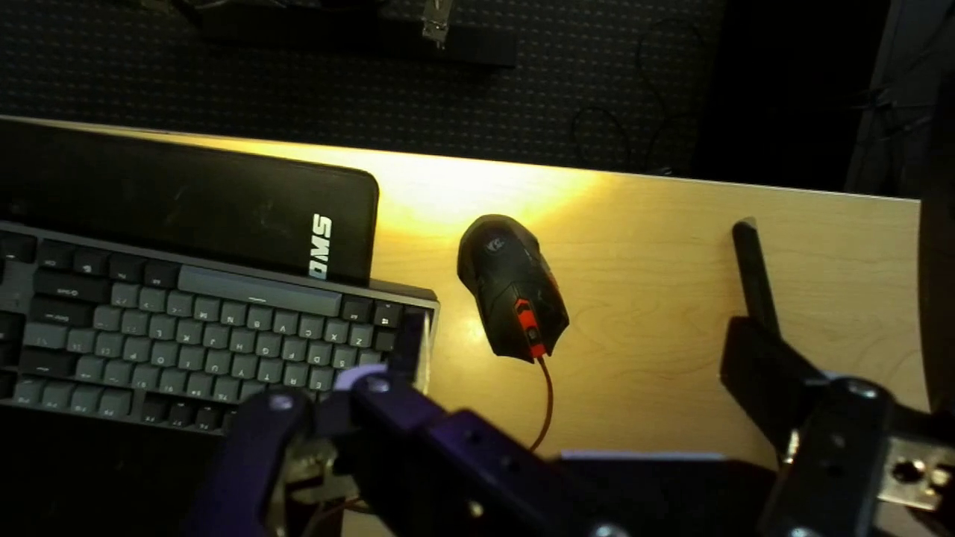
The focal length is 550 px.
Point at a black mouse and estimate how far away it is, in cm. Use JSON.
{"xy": [505, 274], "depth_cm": 41.2}
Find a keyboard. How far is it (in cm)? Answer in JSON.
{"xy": [151, 334], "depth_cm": 38.9}
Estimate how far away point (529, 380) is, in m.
0.470
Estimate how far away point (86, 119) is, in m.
1.112
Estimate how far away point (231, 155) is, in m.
0.413
